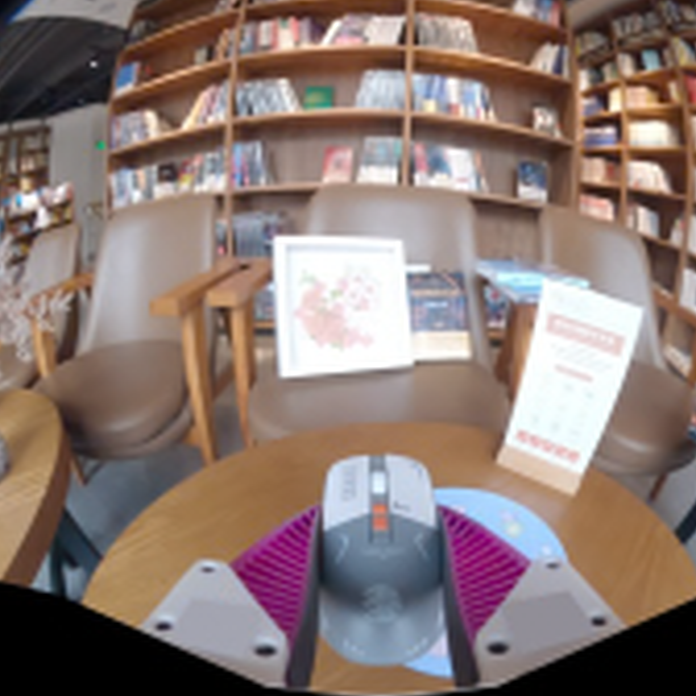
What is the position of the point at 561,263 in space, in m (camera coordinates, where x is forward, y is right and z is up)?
(0.861, 0.582, 0.246)

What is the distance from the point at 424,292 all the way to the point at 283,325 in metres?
0.341

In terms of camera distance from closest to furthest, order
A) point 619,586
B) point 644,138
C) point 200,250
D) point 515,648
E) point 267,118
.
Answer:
point 515,648 < point 619,586 < point 200,250 < point 267,118 < point 644,138

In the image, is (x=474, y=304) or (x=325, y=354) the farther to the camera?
(x=474, y=304)

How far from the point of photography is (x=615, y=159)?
223.6cm

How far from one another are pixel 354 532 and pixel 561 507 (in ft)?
0.995

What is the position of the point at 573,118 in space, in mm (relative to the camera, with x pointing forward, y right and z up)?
(1291, 1108, 1220)

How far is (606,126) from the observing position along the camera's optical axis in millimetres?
2180

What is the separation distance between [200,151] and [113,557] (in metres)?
2.111

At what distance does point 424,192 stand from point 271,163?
1.203 m

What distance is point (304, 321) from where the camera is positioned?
73.8cm

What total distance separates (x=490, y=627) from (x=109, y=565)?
343 mm

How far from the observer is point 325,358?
74.1cm

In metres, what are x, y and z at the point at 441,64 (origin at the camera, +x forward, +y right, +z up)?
(1.365, 0.423, 1.465)

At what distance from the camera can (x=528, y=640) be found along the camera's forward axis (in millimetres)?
54

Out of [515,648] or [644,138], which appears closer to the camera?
[515,648]

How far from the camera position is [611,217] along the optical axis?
2355mm

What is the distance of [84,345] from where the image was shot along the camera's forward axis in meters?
0.923

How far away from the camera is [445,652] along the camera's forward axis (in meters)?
0.184

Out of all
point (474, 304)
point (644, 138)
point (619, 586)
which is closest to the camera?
point (619, 586)

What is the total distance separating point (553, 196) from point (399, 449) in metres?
1.951

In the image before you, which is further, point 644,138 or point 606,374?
point 644,138

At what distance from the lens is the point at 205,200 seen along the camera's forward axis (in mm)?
919
